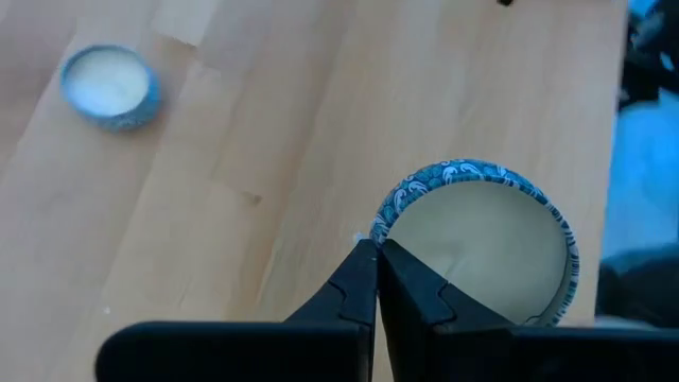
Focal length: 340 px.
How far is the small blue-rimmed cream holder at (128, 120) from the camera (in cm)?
25.4
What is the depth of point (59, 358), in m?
0.250
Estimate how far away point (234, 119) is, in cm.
31.2
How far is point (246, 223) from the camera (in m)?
0.301
